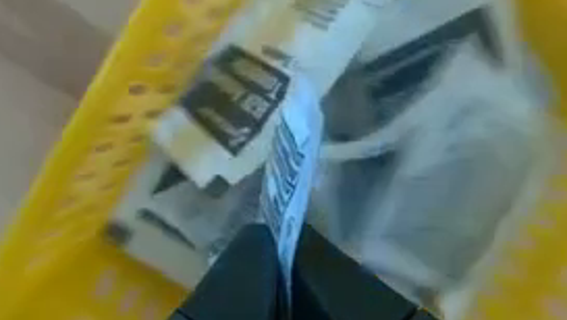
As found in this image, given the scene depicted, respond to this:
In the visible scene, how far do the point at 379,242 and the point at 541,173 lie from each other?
0.143 ft

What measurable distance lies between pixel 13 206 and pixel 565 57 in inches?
5.88

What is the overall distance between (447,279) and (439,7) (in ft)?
0.20

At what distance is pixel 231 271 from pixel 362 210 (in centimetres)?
7.0

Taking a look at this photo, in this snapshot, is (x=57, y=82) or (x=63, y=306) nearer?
(x=63, y=306)

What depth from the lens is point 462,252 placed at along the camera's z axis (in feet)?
0.53

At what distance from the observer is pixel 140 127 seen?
15.2 cm

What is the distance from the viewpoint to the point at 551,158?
0.17 meters

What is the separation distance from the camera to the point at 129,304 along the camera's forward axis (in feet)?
0.54

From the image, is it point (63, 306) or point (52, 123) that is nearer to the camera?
point (63, 306)

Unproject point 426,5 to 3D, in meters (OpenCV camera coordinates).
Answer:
(0.031, -0.034, 0.150)

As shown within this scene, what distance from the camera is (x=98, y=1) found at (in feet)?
0.56

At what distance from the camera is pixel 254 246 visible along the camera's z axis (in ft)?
0.32

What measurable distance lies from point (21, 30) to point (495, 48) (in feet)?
0.38

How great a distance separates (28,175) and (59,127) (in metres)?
0.02

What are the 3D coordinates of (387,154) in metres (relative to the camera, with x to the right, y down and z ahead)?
(0.022, -0.001, 0.152)

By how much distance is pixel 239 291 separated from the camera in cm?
8.1

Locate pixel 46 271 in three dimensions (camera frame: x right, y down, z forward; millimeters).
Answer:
(-54, 25, 151)

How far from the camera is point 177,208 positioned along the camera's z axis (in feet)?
0.54

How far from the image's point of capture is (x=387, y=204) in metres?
0.15
